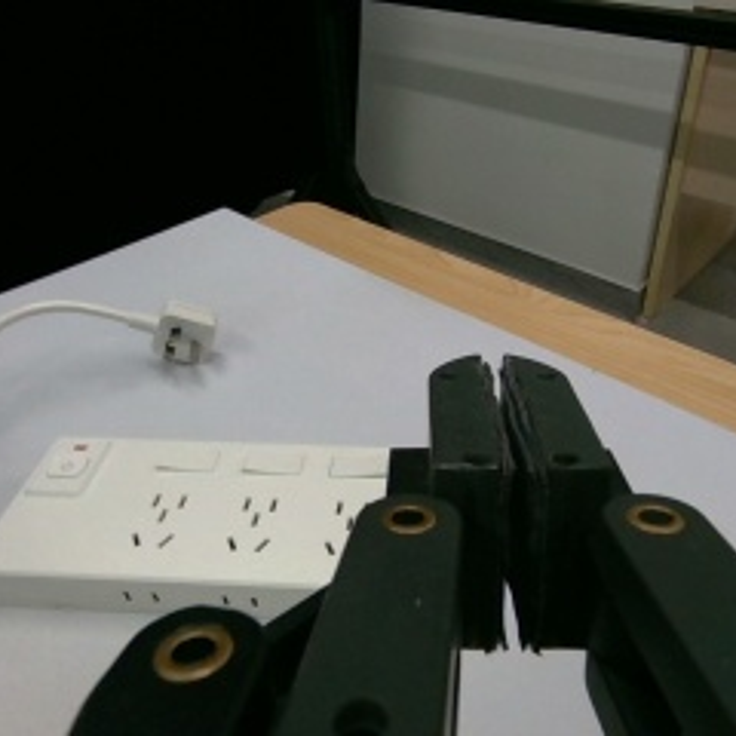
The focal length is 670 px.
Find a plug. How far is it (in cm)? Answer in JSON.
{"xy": [185, 329], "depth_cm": 42.4}
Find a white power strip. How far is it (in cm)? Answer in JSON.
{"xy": [148, 525], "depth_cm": 30.4}
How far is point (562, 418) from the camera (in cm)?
8.8
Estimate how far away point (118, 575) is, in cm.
28.4
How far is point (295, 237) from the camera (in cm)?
63.8
